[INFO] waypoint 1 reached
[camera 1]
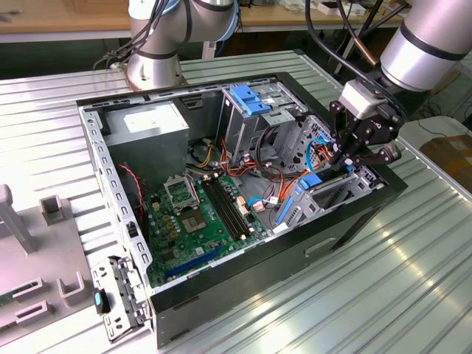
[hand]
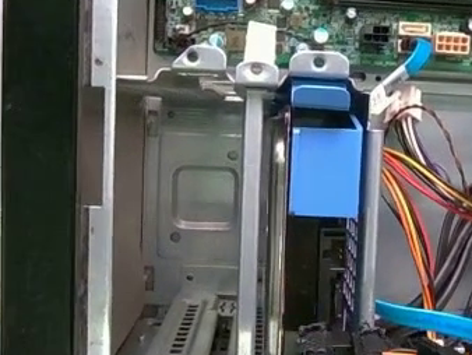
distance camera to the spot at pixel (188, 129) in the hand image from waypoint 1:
32 centimeters.
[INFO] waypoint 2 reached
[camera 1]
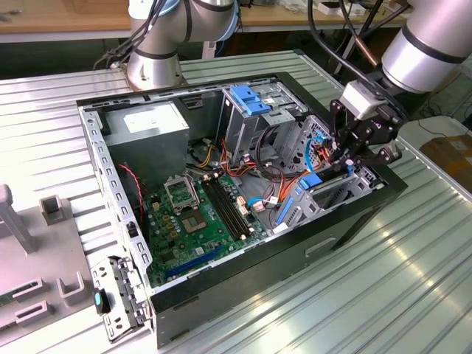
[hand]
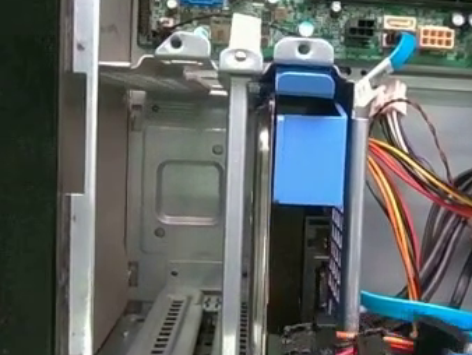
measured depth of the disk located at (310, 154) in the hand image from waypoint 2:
16 centimeters.
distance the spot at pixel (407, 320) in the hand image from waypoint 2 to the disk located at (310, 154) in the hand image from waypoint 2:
10 centimeters.
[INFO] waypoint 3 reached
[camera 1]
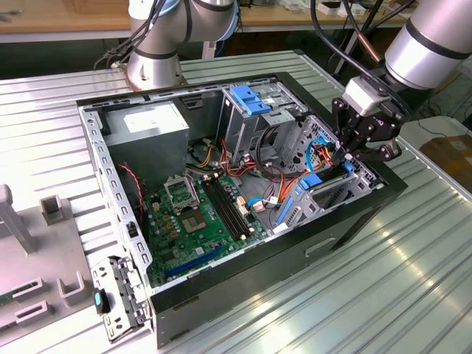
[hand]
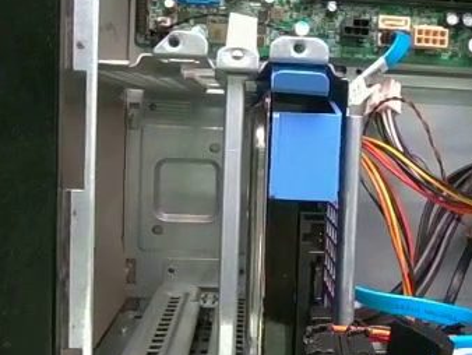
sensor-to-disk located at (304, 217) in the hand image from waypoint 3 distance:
17 centimeters.
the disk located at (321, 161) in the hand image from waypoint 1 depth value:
16 centimeters.
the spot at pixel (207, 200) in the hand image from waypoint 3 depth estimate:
32 centimeters.
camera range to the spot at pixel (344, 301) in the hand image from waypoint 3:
18 centimeters.
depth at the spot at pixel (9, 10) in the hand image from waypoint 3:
14 centimeters.
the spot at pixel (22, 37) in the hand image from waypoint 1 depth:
14 centimeters.
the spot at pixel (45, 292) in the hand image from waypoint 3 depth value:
15 centimeters.
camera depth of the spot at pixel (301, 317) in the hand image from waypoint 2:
17 centimeters.
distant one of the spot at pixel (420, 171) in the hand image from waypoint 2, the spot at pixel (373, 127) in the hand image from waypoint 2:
The spot at pixel (373, 127) in the hand image from waypoint 2.
